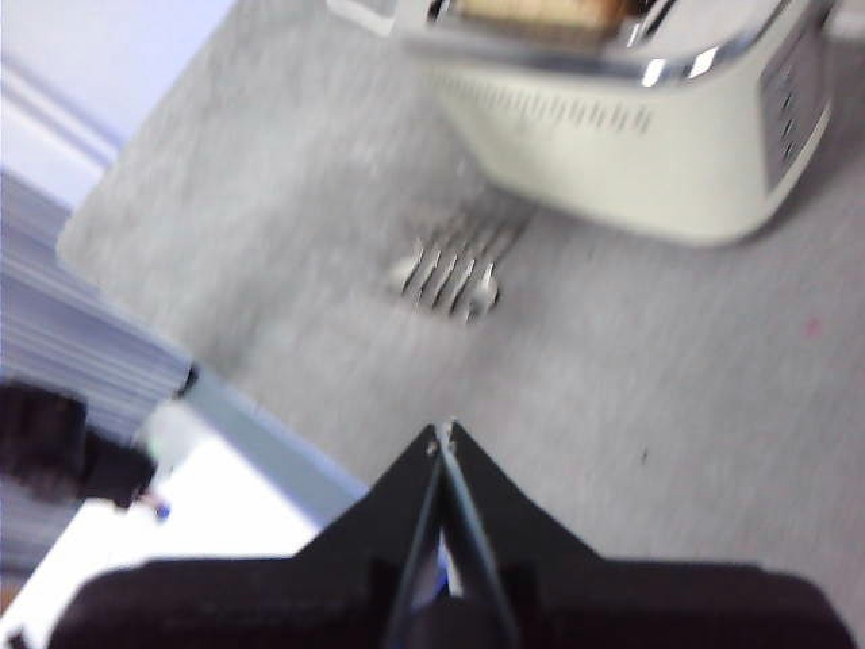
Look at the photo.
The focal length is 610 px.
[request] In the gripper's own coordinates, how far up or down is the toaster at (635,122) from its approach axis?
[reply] up 53mm
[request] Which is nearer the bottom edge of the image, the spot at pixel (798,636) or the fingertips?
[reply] the spot at pixel (798,636)
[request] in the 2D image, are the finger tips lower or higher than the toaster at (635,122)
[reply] lower
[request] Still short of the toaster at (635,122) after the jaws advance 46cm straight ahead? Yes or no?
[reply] no
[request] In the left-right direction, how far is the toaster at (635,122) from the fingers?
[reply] right 103mm
